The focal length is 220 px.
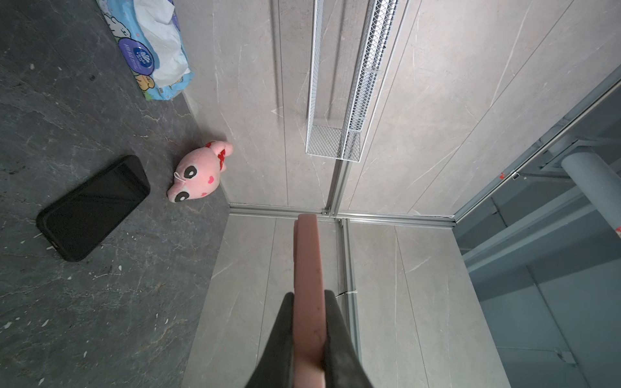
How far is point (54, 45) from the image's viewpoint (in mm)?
240

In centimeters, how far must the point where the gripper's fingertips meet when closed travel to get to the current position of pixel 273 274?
75.2

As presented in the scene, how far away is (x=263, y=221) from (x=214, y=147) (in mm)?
443

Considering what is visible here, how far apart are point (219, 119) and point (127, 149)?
26.6 centimetres

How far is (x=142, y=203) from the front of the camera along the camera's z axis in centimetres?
38.7

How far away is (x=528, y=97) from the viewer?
507 millimetres

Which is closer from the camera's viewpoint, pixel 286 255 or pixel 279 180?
pixel 279 180

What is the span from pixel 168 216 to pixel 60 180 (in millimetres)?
223

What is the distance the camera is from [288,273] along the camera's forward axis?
0.79 metres

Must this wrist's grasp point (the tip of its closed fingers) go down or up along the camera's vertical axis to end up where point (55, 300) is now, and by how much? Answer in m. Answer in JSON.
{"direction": "down", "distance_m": 0.079}

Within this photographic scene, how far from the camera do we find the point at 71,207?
26.2 cm

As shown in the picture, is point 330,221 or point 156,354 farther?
point 330,221

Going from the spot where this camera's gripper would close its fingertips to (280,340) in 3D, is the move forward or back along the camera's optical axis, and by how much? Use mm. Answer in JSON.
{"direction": "back", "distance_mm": 28}

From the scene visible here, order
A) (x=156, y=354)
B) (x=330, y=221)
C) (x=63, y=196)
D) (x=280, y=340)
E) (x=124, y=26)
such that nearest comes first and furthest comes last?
(x=280, y=340)
(x=63, y=196)
(x=124, y=26)
(x=156, y=354)
(x=330, y=221)

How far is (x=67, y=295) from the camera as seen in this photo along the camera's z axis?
0.885 feet

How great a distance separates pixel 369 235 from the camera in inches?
35.04

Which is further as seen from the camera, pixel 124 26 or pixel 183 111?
pixel 183 111

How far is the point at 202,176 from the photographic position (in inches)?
18.20

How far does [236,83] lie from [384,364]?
0.84 m

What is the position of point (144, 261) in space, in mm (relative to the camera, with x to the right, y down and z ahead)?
(-305, 134, 400)

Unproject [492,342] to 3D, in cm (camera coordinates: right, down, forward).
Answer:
(58.9, 48.0, 70.2)

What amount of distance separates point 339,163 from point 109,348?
621mm

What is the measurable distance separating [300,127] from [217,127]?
231 mm

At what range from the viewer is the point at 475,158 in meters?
0.66

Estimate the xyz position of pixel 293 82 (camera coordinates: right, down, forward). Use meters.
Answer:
(-0.039, -0.219, 0.501)

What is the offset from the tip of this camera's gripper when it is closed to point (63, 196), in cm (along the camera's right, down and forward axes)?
(-29.2, -3.6, 16.4)

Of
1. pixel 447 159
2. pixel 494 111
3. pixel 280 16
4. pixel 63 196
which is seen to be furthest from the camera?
pixel 447 159
